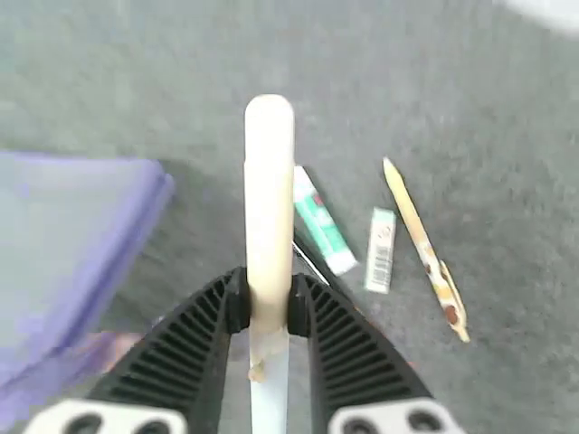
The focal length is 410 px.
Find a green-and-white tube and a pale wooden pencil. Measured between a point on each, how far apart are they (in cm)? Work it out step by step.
Green-and-white tube: pixel (321, 227), depth ≈ 29.3 cm
Pale wooden pencil: pixel (421, 249), depth ≈ 30.6 cm
Offset across the image ≈ 7.7 cm
Depth offset = 30.6 − 29.3 = 1.3 cm
Distance = √(offset across the image² + depth offset²) = √(7.7² + 1.3²) = 7.8 cm
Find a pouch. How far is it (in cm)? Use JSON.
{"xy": [63, 235], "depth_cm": 29.9}
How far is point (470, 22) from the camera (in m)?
0.342
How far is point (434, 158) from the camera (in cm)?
32.5
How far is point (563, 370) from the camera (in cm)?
30.4
